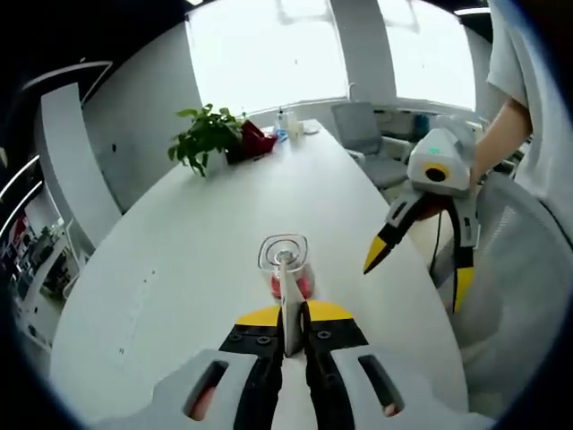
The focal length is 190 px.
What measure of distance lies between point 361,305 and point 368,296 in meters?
0.020

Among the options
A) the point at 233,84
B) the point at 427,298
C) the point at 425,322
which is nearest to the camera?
the point at 425,322

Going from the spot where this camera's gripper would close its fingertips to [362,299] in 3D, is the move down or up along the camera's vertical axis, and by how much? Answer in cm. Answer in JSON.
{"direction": "down", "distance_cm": 8.0}

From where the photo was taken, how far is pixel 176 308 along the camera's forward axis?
0.288 meters

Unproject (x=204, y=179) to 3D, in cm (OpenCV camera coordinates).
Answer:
(-40.7, -16.6, 82.8)

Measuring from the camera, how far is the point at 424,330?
18.2 centimetres

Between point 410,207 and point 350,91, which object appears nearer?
point 410,207

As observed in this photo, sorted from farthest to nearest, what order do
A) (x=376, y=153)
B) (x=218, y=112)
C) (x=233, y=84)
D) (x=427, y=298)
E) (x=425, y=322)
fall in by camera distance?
(x=233, y=84) > (x=376, y=153) > (x=218, y=112) > (x=427, y=298) > (x=425, y=322)

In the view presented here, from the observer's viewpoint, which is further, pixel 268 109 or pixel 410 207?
pixel 268 109

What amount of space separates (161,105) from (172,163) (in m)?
0.860

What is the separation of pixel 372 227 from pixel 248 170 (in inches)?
22.80

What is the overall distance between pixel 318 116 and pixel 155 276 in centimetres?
219.7

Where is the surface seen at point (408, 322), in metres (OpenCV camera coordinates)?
(0.171, 0.157, 0.201)

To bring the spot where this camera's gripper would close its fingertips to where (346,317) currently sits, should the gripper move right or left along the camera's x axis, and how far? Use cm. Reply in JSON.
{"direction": "right", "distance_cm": 2.9}

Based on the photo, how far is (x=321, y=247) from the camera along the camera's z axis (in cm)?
36.2

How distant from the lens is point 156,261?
1.347 ft

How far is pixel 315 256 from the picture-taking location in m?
0.346

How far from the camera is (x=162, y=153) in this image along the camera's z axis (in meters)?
2.124

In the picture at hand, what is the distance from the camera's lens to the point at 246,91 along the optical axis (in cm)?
185.4

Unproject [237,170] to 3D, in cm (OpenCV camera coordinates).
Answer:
(-23.4, -19.6, 81.0)

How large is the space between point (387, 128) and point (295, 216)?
2.191 meters

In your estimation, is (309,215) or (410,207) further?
(309,215)

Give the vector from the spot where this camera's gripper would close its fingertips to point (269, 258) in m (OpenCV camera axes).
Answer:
(-0.013, -0.016, 0.020)

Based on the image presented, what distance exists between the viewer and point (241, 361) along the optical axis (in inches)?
1.93

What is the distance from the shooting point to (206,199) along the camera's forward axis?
64.2 centimetres

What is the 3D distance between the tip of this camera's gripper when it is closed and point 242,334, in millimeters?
59

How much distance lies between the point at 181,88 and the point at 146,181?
59.63 inches
